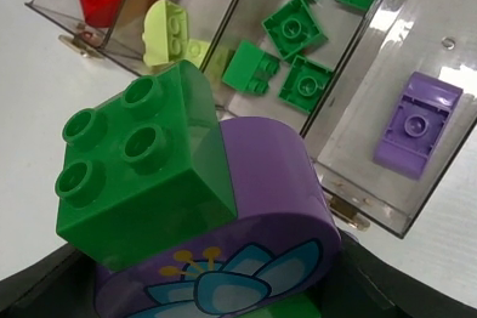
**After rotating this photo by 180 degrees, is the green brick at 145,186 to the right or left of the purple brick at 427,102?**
right

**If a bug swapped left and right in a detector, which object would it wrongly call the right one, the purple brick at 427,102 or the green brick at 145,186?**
the green brick

